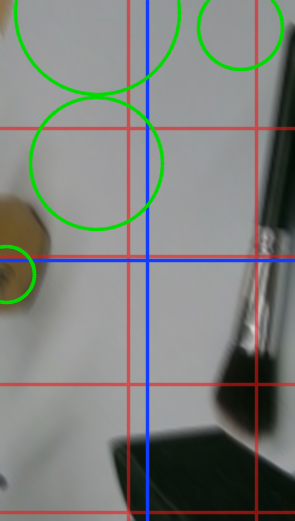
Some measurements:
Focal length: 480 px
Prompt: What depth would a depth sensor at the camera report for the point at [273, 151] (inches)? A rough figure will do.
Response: 7 inches

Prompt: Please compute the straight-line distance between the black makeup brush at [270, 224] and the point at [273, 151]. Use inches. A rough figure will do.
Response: 1 inch

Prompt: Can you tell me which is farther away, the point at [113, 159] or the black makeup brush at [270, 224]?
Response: the point at [113, 159]

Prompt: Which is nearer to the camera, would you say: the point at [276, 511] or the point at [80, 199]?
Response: the point at [276, 511]

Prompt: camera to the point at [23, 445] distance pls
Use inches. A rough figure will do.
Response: 14 inches

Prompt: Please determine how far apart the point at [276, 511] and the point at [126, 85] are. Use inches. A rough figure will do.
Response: 9 inches

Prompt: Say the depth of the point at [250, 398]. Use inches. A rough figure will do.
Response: 7 inches

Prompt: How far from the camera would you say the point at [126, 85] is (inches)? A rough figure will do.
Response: 10 inches

